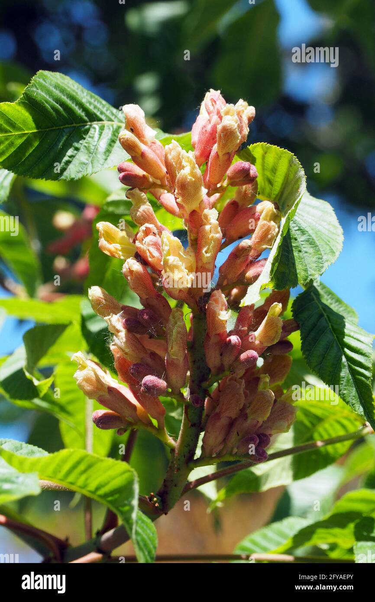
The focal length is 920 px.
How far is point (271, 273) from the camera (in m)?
0.321
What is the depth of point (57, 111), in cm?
36.4
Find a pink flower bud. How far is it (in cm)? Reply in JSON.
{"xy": [207, 126], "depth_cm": 34.6}
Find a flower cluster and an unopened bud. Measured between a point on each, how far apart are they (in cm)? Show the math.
Flower cluster: at (192, 288), depth ≈ 32.7 cm
Unopened bud: at (143, 156), depth ≈ 34.5 cm
Difference in the image plane ≈ 5.3 cm
Depth difference = 34.5 - 32.7 = 1.8 cm
Straight-line distance = √(difference in the image plane² + depth difference²) = √(5.3² + 1.8²) = 5.6 cm
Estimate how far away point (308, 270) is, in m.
0.335
